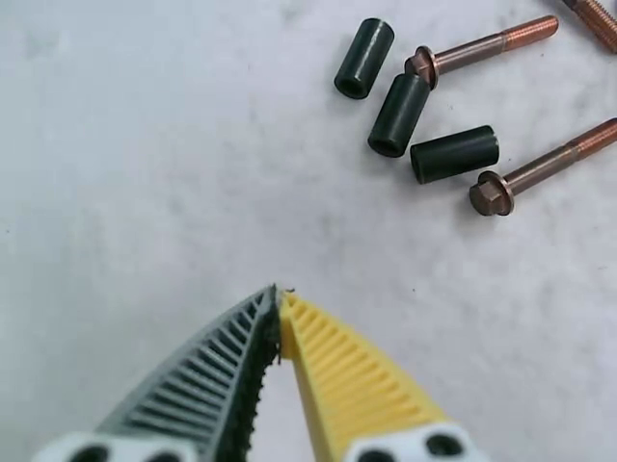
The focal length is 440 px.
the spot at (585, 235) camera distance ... 17.3 cm
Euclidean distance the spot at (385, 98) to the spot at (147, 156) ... 11.1 cm
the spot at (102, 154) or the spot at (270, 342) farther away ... the spot at (102, 154)
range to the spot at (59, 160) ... 20.5 cm
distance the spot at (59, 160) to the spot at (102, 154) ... 2.1 cm
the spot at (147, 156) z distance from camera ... 20.1 cm
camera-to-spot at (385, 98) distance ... 19.7 cm
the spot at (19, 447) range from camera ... 17.7 cm
